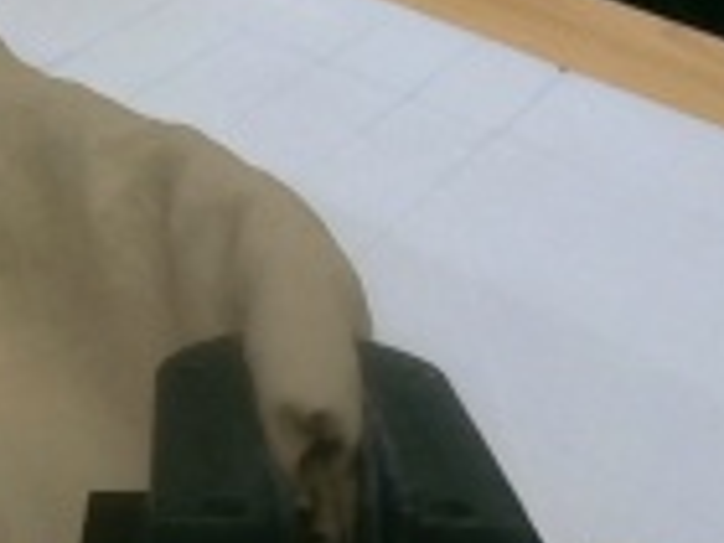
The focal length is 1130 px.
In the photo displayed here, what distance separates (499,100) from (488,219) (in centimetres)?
6.1

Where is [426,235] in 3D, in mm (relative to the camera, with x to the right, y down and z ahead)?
(16, -9, 299)

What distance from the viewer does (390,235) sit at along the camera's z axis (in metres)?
0.30

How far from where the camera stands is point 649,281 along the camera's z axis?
0.30 meters

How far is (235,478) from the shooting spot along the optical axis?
0.08 metres

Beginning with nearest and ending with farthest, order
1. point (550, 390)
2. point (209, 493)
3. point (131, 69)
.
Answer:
point (209, 493) → point (550, 390) → point (131, 69)

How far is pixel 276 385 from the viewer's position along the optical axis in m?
0.10

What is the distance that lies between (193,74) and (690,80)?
0.560 feet

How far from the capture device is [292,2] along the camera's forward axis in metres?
0.39

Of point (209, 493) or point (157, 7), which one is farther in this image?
point (157, 7)

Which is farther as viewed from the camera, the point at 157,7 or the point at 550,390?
the point at 157,7

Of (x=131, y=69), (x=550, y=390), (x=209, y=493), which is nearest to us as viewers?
(x=209, y=493)

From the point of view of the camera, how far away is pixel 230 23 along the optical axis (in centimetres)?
37.3

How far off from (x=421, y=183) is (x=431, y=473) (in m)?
0.24

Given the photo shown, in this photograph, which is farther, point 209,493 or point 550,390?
point 550,390

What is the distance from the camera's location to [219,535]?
0.07 meters

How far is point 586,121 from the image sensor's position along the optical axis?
35.3cm

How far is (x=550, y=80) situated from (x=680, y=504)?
0.17 meters

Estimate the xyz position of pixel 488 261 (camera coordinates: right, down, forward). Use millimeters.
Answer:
(31, -2, 294)

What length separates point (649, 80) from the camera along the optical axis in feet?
1.32

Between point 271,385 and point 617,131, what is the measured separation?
0.890 feet

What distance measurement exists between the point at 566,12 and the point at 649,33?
0.03m

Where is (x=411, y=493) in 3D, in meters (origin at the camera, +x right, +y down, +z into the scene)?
(0.003, 0.015, 0.078)
